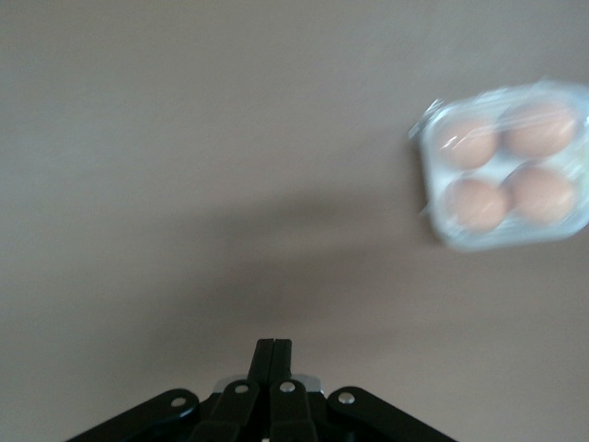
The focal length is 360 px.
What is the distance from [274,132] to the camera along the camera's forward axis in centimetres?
31.0

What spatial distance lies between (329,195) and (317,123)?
2.45 inches

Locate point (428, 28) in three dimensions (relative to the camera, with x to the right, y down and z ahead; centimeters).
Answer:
(10.1, -15.1, 27.1)

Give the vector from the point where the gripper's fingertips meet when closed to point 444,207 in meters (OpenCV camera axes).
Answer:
(0.121, -0.075, 0.104)

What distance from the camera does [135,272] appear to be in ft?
1.20

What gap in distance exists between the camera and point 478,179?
0.836 ft

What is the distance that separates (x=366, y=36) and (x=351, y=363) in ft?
0.97

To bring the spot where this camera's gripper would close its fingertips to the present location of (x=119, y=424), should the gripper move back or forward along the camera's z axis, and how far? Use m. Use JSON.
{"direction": "back", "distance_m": 0.065}

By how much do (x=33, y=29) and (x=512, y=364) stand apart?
1.750ft

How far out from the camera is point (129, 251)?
362 millimetres

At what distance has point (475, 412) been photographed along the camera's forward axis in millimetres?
345

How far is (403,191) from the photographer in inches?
11.98

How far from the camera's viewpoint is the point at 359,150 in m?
0.30

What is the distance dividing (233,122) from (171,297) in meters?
0.19

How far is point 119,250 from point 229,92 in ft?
0.64

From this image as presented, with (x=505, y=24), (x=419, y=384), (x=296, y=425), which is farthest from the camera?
(x=419, y=384)

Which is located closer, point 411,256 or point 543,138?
point 543,138

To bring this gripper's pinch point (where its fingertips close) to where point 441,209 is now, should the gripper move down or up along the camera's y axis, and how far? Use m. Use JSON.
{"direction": "up", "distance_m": 0.074}

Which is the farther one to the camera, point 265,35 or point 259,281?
point 259,281

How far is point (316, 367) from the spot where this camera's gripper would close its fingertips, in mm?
215

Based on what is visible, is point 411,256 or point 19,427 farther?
point 19,427

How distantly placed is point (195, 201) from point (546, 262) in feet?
1.03

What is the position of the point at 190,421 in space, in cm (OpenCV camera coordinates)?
(-3.2, 5.9, 10.6)

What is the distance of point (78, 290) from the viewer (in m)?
0.38

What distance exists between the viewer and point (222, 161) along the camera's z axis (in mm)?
323

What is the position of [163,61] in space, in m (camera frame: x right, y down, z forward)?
(-0.117, -0.143, 0.309)

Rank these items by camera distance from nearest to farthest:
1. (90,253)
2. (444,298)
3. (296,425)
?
(296,425) < (444,298) < (90,253)
